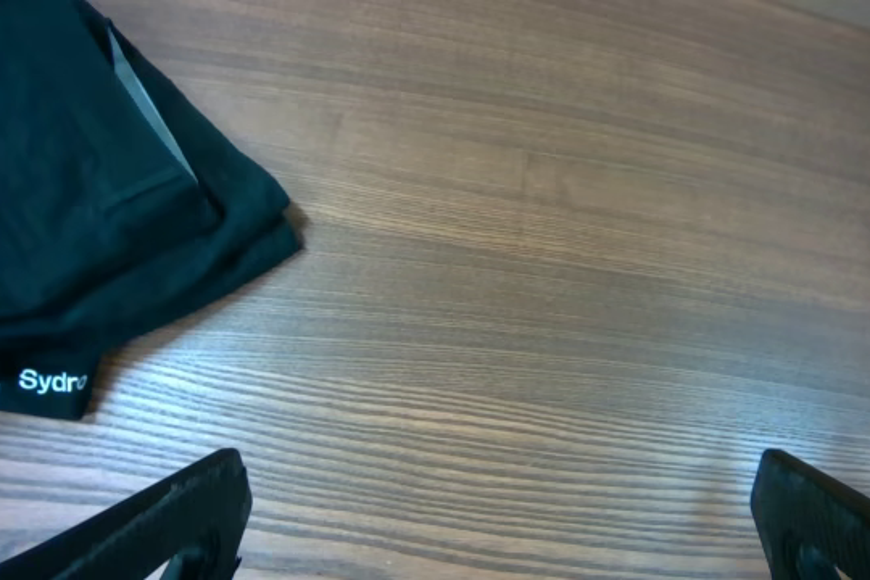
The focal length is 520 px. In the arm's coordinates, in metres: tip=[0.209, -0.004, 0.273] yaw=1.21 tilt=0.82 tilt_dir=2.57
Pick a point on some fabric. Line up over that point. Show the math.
Fabric: pixel (137, 223)
Going straight down, the gripper lands at: (411, 475)
Error right in the picture ≈ -0.177 m
Error up in the picture ≈ 0.141 m
Picture right, in the arm's axes = (cos(yaw), sin(yaw)) = (cos(1.21), sin(1.21)) = (0.353, 0.936)
Picture up, in the arm's axes = (-sin(yaw), cos(yaw)) = (-0.936, 0.353)
Move = error right · picture right + error up · picture up = -0.177 · (0.353, 0.936) + 0.141 · (-0.936, 0.353) = (-0.194, -0.116) m
New position = tip + move = (0.209, -0.004) + (-0.194, -0.116) = (0.015, -0.120) m
Distance to move = √((-0.194)² + (-0.116)²) = 0.226 m
Lined up already (within 0.02 m)? 0.226 ≥ 0.02, so no
